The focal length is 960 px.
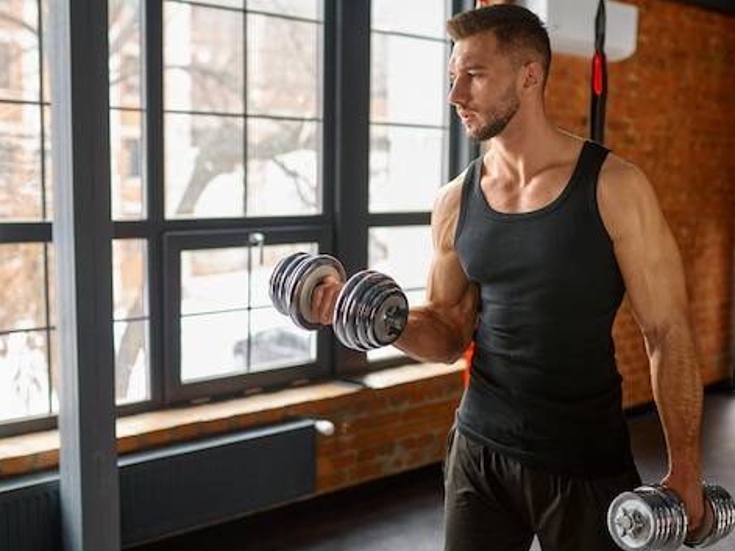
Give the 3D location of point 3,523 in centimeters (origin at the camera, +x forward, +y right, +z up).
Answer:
(296, -110, -75)

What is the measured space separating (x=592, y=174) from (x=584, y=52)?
2871 millimetres

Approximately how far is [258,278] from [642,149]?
2.51m

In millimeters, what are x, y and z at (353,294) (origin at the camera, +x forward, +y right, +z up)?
(1823, -26, -35)

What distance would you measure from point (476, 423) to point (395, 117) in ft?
8.17

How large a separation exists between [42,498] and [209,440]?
2.07 feet

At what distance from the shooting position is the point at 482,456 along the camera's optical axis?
192 cm

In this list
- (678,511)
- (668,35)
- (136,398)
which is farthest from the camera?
(668,35)

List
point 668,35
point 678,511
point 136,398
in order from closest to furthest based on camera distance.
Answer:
point 678,511 → point 136,398 → point 668,35

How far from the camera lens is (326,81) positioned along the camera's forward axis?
12.9 feet

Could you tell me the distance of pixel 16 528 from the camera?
299 cm

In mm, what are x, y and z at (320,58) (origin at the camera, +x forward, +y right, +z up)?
(3911, -189, 878)

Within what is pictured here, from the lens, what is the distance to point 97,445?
293 cm

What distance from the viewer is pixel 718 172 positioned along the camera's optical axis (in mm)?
5877

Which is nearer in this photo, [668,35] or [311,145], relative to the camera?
[311,145]

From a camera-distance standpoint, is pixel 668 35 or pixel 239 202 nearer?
pixel 239 202

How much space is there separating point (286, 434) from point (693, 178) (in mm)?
3237

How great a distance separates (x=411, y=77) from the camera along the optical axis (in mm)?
4281

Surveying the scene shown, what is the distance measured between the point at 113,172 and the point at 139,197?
0.13 meters

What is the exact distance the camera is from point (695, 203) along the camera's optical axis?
18.6ft

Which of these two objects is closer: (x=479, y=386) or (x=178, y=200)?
(x=479, y=386)

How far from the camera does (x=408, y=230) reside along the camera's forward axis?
4316 millimetres

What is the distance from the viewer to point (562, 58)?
463cm
